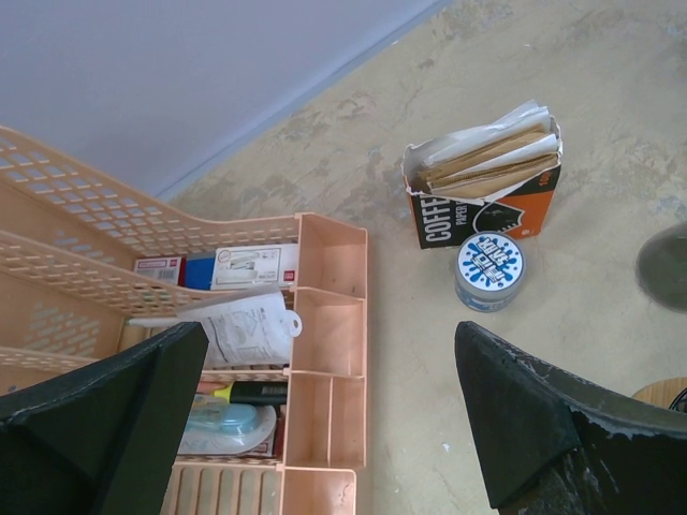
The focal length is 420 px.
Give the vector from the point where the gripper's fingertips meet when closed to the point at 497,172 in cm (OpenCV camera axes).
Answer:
(14.3, -10.5, 22.9)

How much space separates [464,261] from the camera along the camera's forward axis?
0.40 m

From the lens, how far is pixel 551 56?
21.72 inches

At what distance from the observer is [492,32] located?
58.8 centimetres

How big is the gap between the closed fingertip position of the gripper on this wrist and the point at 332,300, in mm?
297

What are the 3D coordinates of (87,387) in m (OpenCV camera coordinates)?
(-0.054, 0.026, 0.085)

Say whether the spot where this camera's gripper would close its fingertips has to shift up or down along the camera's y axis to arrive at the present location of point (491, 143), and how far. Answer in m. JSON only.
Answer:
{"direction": "up", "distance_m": 0.132}

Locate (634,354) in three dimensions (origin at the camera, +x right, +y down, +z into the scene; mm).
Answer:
(280, 91, 404)

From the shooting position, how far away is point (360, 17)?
597mm

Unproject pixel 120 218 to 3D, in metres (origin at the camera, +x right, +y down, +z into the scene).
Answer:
(-0.248, -0.047, 0.451)

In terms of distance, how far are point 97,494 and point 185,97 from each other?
1.812 ft

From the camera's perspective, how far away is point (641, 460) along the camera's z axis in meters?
0.06

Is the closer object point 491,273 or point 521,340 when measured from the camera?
point 491,273

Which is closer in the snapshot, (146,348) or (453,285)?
(146,348)

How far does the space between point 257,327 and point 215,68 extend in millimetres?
348

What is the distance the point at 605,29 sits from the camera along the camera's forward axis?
0.55 metres

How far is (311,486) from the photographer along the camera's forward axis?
0.41 metres

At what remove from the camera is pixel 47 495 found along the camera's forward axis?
7.1cm

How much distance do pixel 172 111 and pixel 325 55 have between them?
23.4 centimetres

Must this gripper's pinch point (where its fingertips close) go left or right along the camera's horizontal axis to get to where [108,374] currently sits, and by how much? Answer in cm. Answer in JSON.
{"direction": "left", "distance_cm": 4.5}

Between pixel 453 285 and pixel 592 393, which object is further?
pixel 453 285

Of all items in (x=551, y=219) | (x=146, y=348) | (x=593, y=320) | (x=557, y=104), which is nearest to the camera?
(x=146, y=348)

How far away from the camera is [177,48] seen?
19.44 inches

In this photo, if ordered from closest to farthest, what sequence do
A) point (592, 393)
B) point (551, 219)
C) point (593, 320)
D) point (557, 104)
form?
point (592, 393)
point (593, 320)
point (551, 219)
point (557, 104)

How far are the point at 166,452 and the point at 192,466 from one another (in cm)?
39.5

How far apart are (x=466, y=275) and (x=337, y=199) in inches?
8.43

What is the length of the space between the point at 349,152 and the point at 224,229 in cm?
20.2
